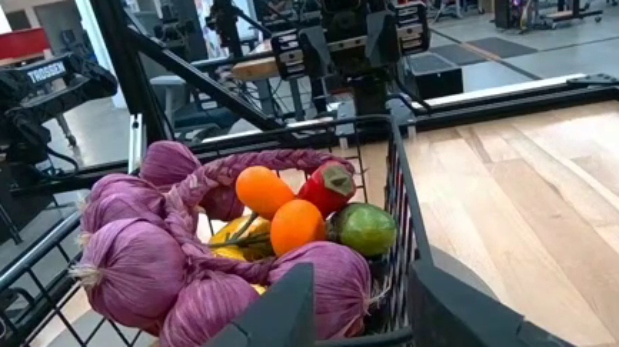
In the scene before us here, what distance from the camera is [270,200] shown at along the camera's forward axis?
319 millimetres

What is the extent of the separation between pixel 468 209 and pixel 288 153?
0.223 metres

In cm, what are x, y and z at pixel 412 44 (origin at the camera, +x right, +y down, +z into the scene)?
(12.3, -15.3, 55.3)

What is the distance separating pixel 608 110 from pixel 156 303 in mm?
717

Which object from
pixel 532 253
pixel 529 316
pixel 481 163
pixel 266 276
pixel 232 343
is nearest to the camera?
pixel 232 343

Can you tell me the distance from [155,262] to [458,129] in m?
0.617

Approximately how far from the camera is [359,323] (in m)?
0.203

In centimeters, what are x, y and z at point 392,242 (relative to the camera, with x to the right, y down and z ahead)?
(5.1, 4.3, 28.1)

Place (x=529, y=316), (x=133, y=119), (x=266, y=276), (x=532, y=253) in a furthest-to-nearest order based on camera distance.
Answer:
(x=133, y=119) > (x=532, y=253) > (x=529, y=316) > (x=266, y=276)

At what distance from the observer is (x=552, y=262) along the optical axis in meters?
0.370

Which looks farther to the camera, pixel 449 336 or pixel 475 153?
pixel 475 153

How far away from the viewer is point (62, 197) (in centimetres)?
91.0

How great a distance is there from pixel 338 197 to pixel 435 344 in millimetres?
232

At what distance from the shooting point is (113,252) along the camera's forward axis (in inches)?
8.09

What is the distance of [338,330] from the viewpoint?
7.65 inches

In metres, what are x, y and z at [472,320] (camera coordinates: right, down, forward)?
(0.027, 0.024, 0.073)

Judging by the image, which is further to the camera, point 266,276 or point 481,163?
point 481,163

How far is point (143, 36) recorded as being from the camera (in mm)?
774

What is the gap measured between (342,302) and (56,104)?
0.976 m

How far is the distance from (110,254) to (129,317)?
0.030m

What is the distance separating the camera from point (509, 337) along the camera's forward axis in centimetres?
6.6

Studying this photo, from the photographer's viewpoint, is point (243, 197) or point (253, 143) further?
point (253, 143)

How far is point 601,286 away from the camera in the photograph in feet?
1.081
